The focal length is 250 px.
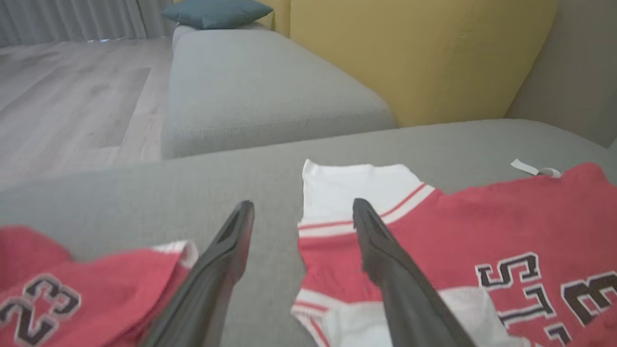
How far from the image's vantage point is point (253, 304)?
0.596 ft

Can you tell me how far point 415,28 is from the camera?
0.61 m

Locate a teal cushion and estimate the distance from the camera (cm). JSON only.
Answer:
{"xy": [216, 10], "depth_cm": 135.5}

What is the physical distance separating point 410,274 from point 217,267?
54 millimetres

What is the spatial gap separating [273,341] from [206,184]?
19.4 centimetres

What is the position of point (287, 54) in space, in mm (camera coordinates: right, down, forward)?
(-75, -422, 911)

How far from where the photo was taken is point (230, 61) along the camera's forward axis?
769mm

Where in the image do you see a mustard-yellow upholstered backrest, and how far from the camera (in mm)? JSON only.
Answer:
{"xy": [409, 51], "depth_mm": 639}

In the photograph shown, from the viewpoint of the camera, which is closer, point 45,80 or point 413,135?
point 413,135

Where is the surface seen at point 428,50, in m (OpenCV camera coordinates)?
(0.274, -0.282, 0.589)

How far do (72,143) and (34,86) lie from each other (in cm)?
103.2

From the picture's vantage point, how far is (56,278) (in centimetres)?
14.7

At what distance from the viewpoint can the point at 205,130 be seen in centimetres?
50.0

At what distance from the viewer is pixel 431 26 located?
0.57 meters

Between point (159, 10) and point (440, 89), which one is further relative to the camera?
point (159, 10)

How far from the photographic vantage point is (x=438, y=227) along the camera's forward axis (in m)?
0.25

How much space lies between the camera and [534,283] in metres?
0.21

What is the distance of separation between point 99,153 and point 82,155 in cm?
6.0

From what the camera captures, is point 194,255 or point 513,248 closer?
point 194,255
